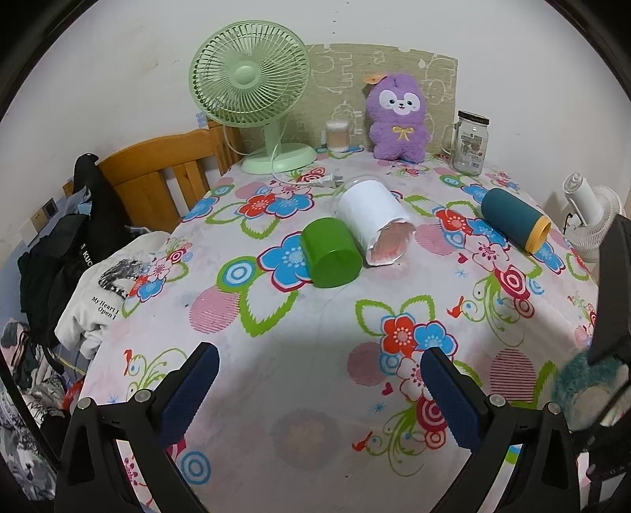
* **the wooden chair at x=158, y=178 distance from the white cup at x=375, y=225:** 30.3 inches
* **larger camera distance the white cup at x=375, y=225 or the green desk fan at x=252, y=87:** the green desk fan
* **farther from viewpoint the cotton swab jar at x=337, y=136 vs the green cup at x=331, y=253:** the cotton swab jar
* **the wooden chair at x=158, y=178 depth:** 25.0 inches
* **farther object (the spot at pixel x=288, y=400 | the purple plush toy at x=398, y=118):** the purple plush toy at x=398, y=118
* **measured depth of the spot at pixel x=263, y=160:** 19.2 inches
